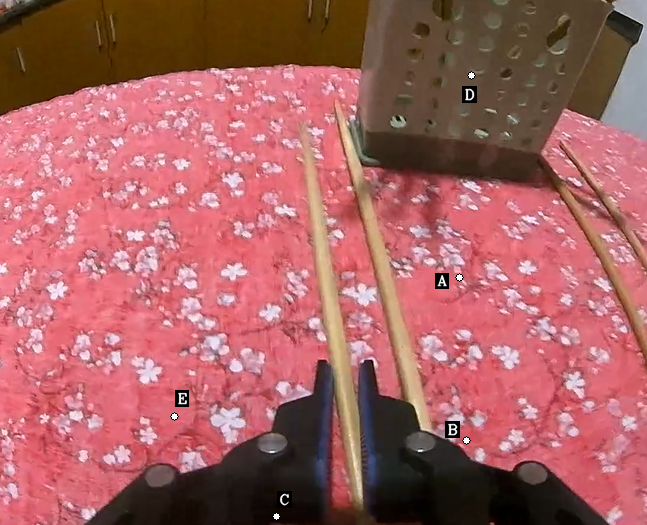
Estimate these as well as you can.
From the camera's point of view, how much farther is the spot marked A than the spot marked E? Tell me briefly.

I'd say 4.9 cm.

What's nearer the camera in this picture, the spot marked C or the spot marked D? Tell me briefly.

The spot marked C, it seems.

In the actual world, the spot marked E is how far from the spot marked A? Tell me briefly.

Roughly 13.6 cm in a straight line.

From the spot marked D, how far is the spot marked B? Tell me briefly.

approx 18.0 cm

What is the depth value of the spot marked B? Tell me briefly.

Close to 11.4 cm.

